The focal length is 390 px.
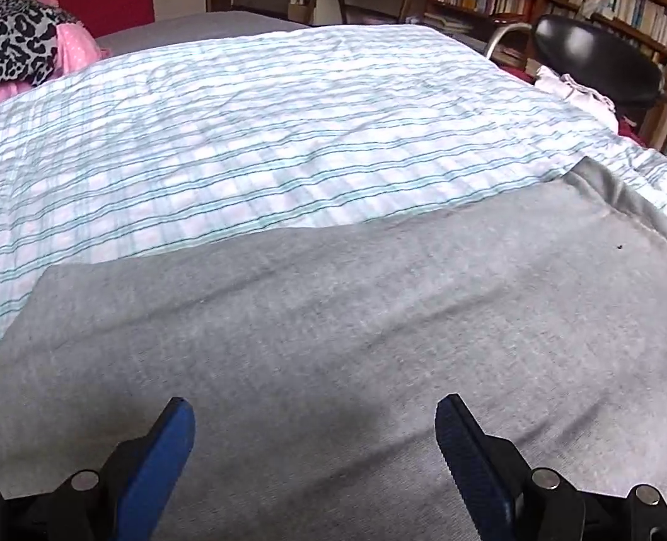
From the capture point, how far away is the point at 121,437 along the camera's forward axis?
0.428 feet

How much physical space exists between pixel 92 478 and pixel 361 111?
43.2 centimetres

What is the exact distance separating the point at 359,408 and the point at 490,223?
15.1 cm

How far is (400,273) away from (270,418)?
0.321 feet

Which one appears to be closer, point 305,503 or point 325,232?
point 305,503

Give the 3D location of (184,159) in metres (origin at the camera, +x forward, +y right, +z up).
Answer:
(0.326, -0.134, 0.104)

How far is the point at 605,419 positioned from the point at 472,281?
0.10m

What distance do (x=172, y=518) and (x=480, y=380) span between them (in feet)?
0.45

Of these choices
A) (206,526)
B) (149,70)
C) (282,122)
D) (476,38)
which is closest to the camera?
(206,526)

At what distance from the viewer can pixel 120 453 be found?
7.3 cm

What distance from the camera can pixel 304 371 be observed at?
160mm

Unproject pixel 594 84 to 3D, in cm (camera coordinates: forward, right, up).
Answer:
(87.0, 78.3, 57.0)

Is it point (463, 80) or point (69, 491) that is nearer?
point (69, 491)

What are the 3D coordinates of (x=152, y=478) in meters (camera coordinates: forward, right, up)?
(0.072, -0.041, -0.047)

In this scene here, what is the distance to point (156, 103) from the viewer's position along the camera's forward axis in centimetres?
43.6

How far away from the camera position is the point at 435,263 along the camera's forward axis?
202mm

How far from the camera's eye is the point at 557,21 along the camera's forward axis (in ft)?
2.89

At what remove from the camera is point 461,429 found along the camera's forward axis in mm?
90

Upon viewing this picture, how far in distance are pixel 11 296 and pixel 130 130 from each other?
257 mm

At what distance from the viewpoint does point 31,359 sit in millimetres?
144

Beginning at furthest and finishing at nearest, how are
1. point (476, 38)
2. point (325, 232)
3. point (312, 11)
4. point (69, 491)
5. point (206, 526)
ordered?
point (312, 11) → point (476, 38) → point (325, 232) → point (206, 526) → point (69, 491)

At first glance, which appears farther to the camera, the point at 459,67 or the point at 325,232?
the point at 459,67

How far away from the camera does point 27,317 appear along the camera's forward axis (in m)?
0.16
